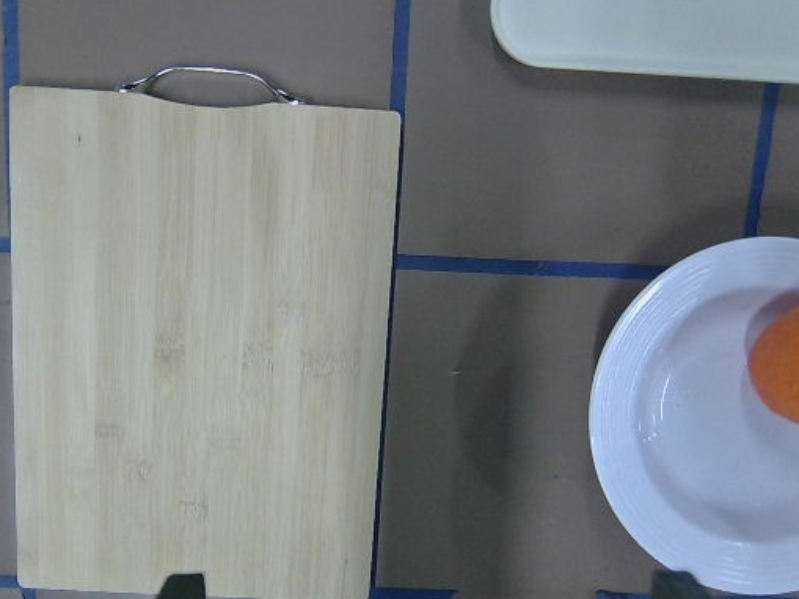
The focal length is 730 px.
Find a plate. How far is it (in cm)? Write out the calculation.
Pixel: (740, 496)
Edge pixels: (726, 243), (726, 590)
Size in the image = 590 - 243 = 347 px
True size: about 23.8 cm
Distance from the camera = focal length * true size / size in the image = 730 * 23.8 / 347 = 50.1 cm
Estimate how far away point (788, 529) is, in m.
0.499
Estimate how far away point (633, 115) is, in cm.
47.0
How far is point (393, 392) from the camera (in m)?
0.499
